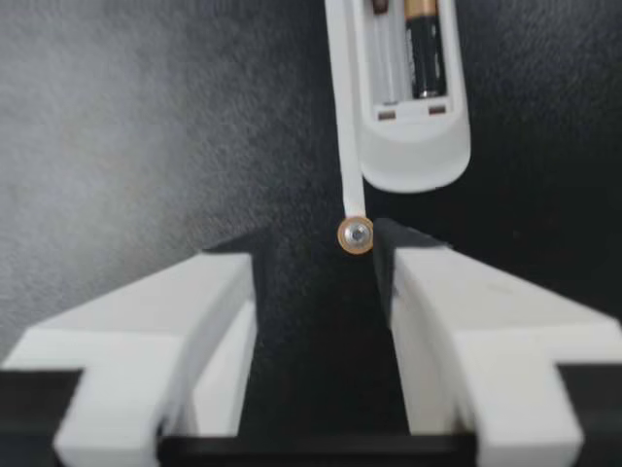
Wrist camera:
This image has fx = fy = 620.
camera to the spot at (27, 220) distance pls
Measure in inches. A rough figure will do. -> 11 inches
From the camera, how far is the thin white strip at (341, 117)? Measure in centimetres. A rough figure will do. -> 27 centimetres
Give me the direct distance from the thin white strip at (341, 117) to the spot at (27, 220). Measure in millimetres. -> 150 millimetres
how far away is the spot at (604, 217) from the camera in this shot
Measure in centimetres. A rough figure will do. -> 26 centimetres
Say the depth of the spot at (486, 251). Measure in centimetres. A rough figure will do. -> 26 centimetres
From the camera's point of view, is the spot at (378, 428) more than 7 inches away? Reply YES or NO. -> YES
